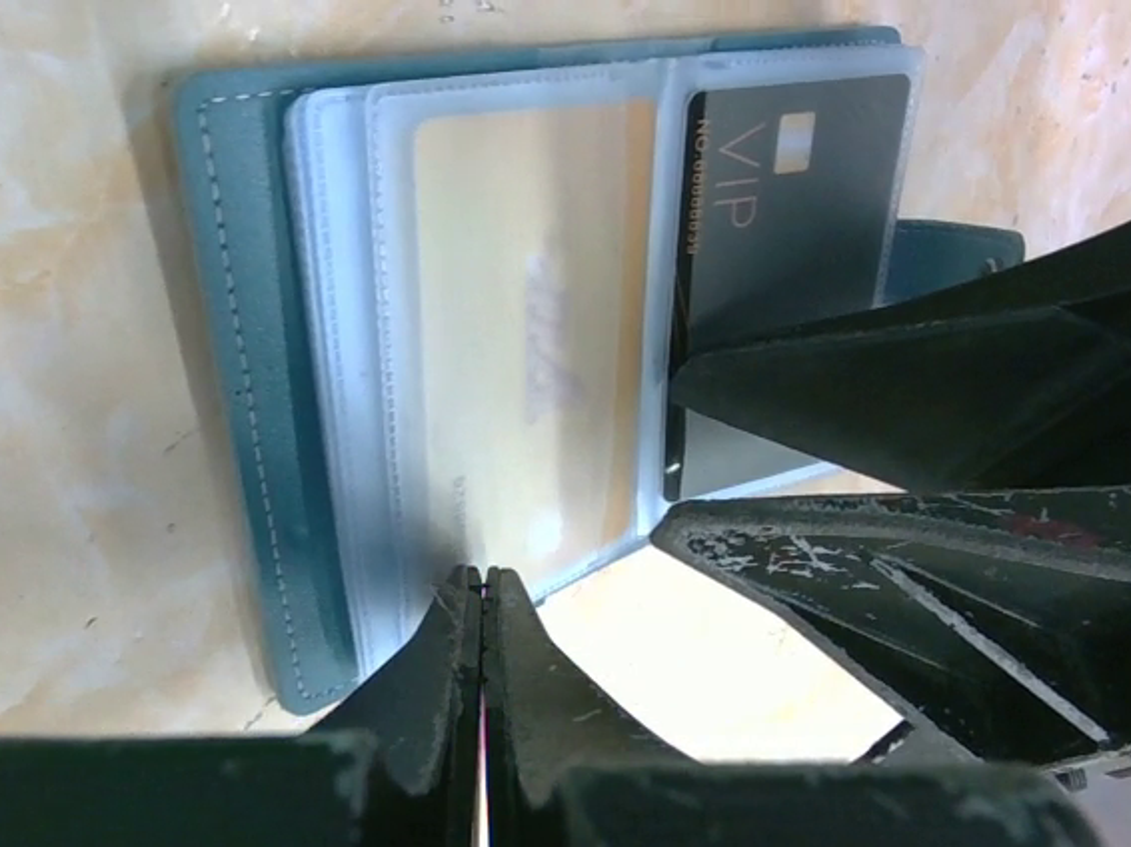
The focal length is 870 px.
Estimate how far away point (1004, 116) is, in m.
0.23
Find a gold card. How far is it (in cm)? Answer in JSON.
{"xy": [530, 174], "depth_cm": 13.7}
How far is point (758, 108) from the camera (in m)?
0.16
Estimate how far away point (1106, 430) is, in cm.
16.1
